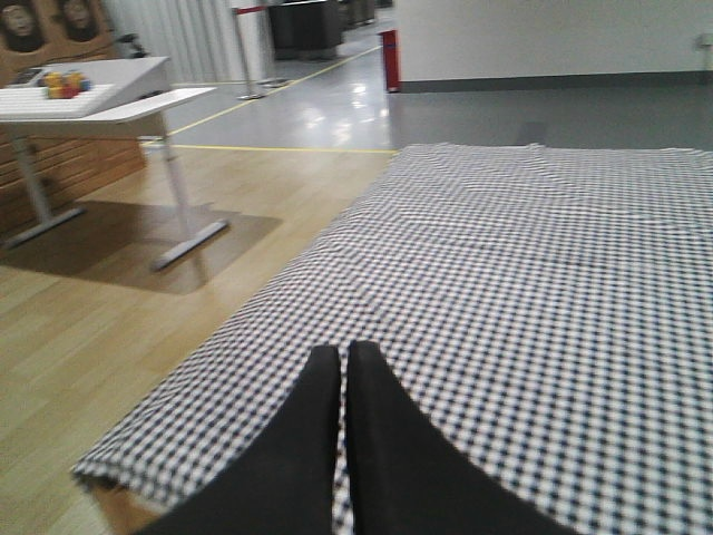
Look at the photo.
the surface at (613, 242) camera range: 1109 millimetres
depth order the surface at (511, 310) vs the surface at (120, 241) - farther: the surface at (120, 241)
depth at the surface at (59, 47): 3223 millimetres
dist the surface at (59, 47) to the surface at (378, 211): 2726 millimetres
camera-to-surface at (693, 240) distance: 1078 millimetres
